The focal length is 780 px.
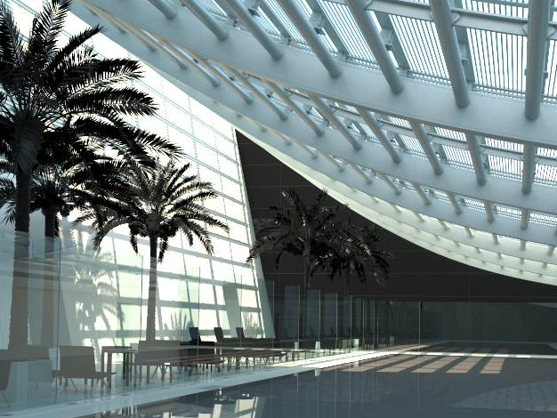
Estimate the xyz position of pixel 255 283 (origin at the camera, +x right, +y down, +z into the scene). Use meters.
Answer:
(-0.64, 2.10, 21.73)

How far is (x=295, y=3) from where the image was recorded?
9.31 metres

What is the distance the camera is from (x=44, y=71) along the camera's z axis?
44.5ft

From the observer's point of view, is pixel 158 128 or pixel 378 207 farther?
pixel 158 128

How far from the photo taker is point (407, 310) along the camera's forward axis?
4003 cm

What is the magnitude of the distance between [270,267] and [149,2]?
3198 cm

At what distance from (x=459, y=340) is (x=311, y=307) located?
1441 centimetres

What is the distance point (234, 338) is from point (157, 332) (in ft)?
14.7

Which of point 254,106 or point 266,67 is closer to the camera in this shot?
point 266,67

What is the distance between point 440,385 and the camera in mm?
17934

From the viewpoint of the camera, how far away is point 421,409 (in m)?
12.6

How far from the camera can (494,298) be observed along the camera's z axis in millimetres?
40077

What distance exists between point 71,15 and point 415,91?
70.3 feet

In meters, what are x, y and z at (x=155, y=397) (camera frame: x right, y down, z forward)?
(-2.26, 3.44, 13.96)

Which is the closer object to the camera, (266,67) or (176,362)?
(266,67)

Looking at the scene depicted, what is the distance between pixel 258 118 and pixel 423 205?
6.95 metres

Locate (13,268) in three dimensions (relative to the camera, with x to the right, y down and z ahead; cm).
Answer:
(-386, 88, 1144)

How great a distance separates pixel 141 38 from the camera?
18847 millimetres

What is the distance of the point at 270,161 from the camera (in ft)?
147

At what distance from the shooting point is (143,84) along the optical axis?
113 ft

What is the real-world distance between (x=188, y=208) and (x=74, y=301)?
580 inches

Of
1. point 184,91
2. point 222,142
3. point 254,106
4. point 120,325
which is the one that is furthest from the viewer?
point 222,142

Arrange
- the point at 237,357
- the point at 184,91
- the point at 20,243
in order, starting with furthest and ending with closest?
the point at 184,91, the point at 237,357, the point at 20,243
